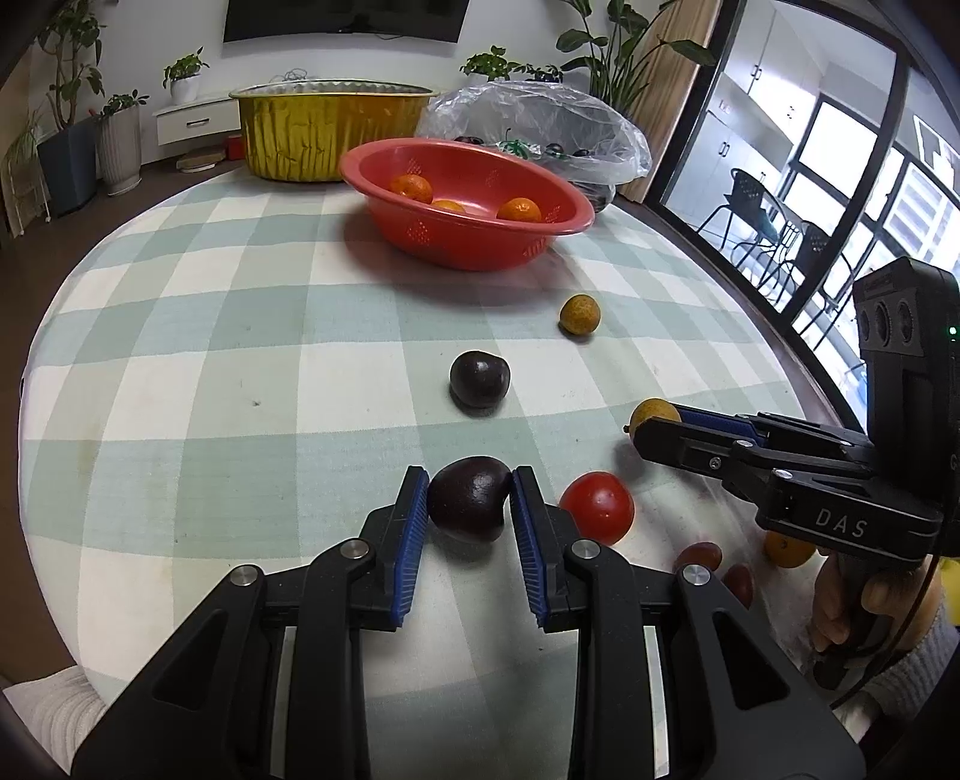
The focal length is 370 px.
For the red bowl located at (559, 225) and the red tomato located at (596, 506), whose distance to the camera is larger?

The red bowl

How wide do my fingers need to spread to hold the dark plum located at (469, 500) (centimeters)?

Around 2.5 centimeters

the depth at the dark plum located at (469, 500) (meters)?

Around 0.110 meters

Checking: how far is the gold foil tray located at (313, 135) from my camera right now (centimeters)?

Around 26.7 centimeters

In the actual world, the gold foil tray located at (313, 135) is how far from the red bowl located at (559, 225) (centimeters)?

Around 24.8 centimeters

